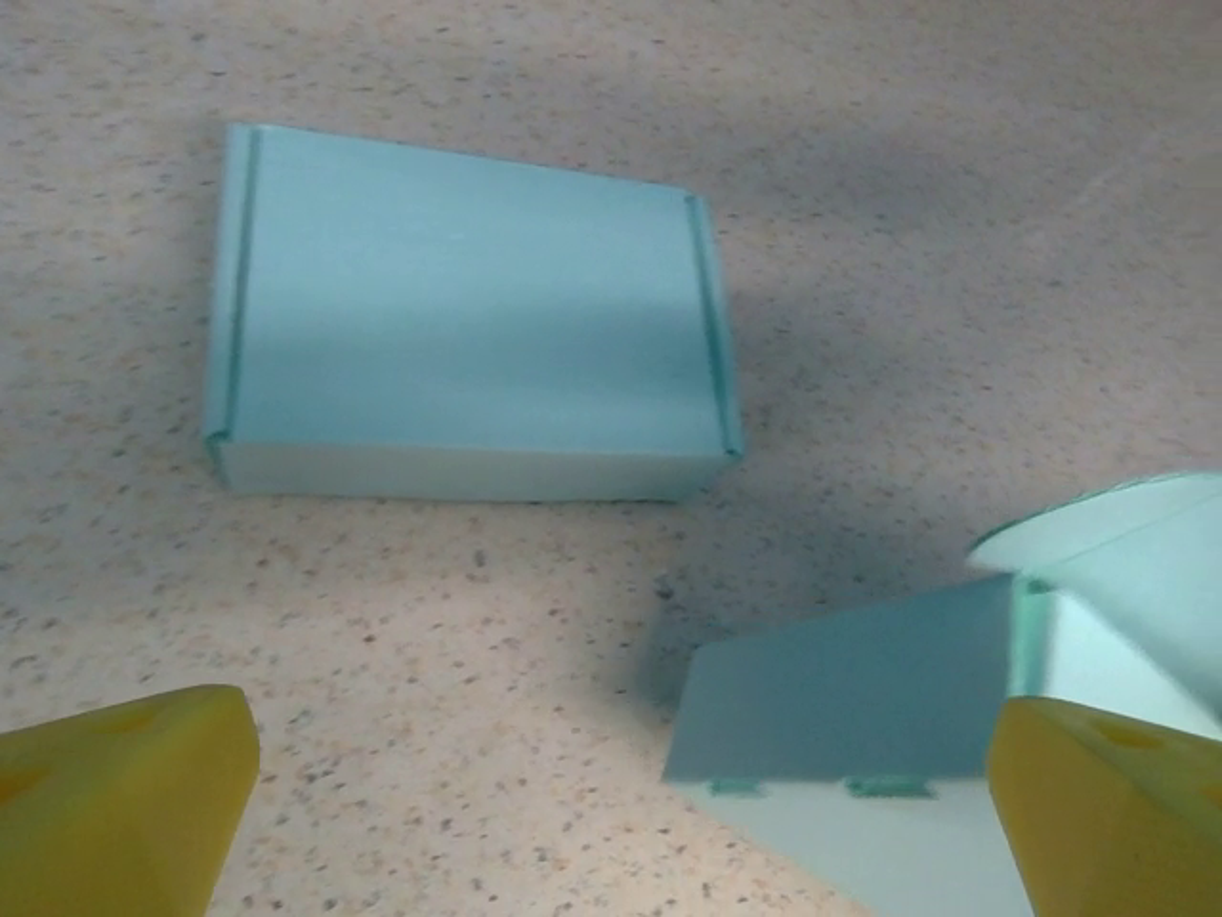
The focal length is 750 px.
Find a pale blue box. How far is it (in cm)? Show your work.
Location: (447, 325)
Edges: (212, 306), (729, 335)
Size in pixels = √((729 − 212)² + (335 − 306)²) = 518 px
Actual size ≈ 15.5 cm
Distance = focal length × actual size / size in pixels = 750 × 15.5 / 518 = 22.4 cm
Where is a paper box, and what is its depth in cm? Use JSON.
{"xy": [833, 734], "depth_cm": 15.8}
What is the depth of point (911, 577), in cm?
29.4
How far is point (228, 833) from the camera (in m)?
0.089
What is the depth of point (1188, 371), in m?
0.399
